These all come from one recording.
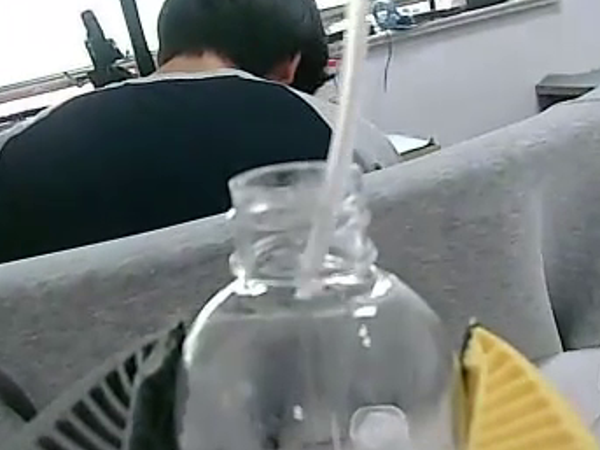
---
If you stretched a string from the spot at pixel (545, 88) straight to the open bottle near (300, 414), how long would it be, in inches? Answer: 76.6 inches
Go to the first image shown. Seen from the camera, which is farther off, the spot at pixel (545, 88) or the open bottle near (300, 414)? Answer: the spot at pixel (545, 88)
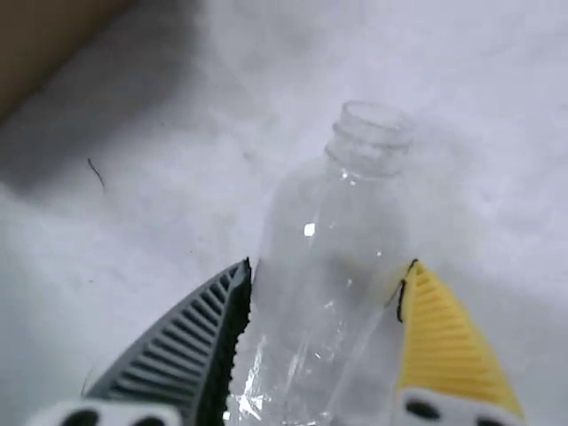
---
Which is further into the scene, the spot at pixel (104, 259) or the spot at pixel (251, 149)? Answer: the spot at pixel (104, 259)
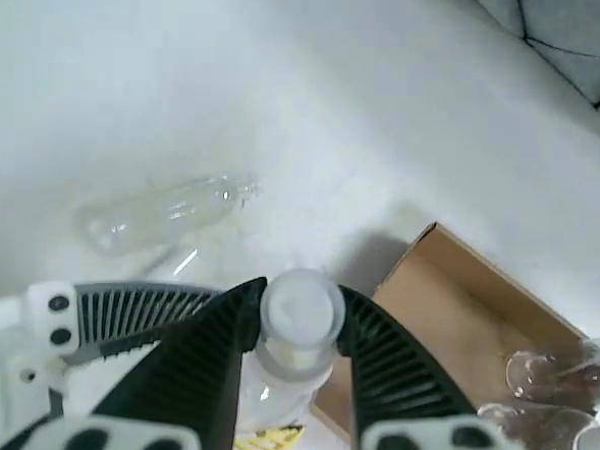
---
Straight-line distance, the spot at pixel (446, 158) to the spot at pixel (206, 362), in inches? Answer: 12.8 inches
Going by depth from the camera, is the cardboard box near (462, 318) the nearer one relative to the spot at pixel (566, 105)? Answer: yep
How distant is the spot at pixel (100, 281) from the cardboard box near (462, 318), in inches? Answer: 10.3 inches
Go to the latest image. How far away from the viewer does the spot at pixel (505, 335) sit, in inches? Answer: 13.3 inches
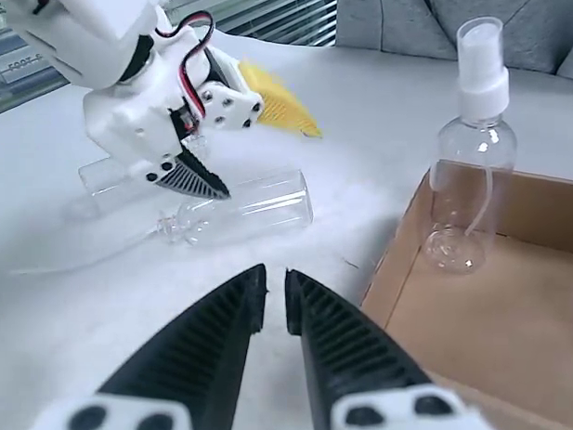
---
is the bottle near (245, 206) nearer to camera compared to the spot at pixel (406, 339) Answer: nope
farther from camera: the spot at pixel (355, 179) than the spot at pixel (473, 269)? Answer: yep
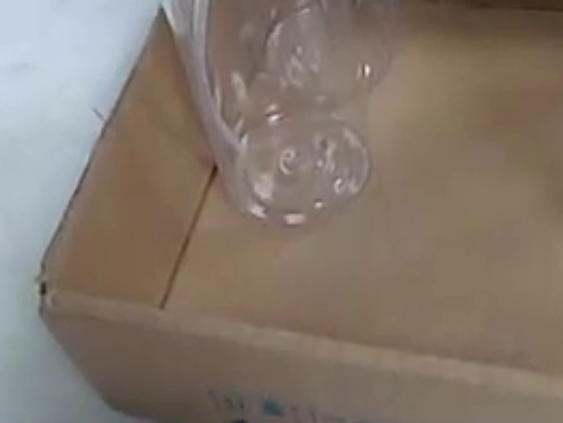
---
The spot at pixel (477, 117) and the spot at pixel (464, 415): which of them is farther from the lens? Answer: the spot at pixel (477, 117)
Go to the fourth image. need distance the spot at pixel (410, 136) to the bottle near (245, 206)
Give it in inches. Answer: 6.7 inches
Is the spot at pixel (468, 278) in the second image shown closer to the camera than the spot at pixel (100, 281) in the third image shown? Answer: yep
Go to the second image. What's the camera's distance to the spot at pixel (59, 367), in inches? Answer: 9.3 inches
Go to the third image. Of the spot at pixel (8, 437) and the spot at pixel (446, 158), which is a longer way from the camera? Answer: the spot at pixel (446, 158)
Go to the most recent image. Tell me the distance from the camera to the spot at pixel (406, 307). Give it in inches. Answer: 9.2 inches
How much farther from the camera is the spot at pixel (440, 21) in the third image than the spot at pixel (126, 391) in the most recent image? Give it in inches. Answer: 7.9 inches
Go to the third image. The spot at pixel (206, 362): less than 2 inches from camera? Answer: nope
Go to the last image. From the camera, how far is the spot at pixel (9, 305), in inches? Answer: 10.2 inches
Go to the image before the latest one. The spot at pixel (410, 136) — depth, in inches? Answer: 15.3 inches
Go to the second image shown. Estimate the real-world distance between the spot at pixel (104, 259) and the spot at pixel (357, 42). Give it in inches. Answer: 5.9 inches
